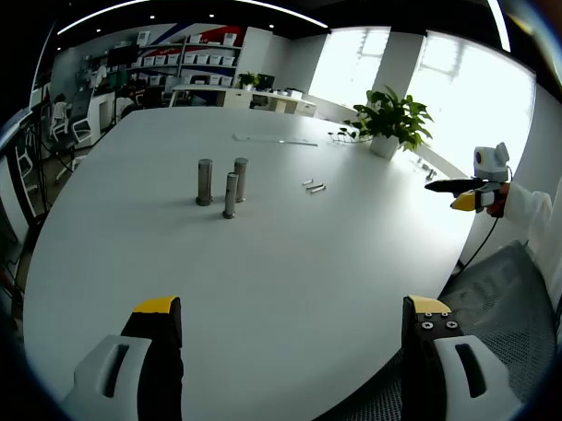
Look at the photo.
1. How much more depth does point [362, 64] have than point [315, 182] (inches)?
82.6
2. Range to point [364, 326] (inches)?
6.6
3. Is point [248, 135] nearer to the camera than point [322, 168], or the other way round?
point [322, 168]
4. Point [330, 73] vs point [423, 102]: is the first one nearer the camera?
No
5. I'd like to know the distance between point [364, 326] and point [315, 182]. Use inches.
11.9
6. Please give distance of point [330, 73] from point [423, 102]. Use inches.
84.4
